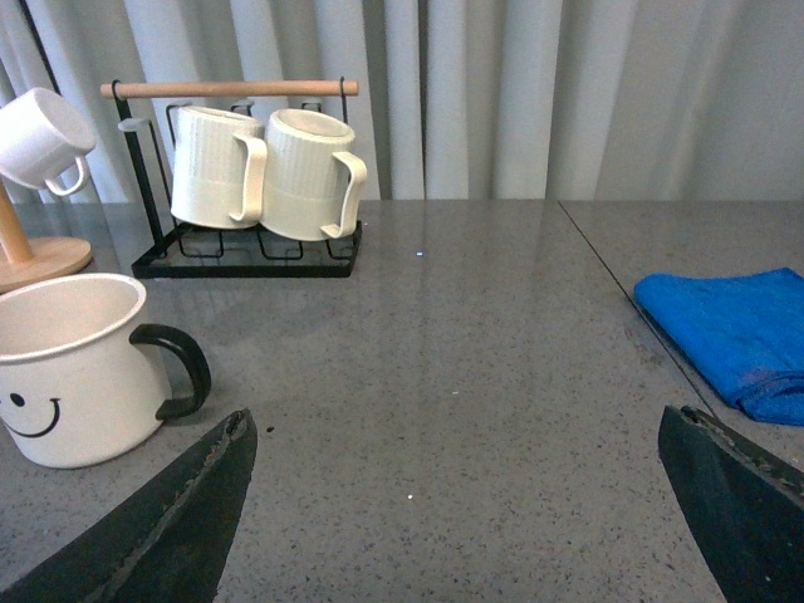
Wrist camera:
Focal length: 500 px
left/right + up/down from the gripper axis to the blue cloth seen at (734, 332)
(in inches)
9.5 inches right, 5.2 inches down.
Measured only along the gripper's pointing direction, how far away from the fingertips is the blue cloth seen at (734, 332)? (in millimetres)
238 millimetres.
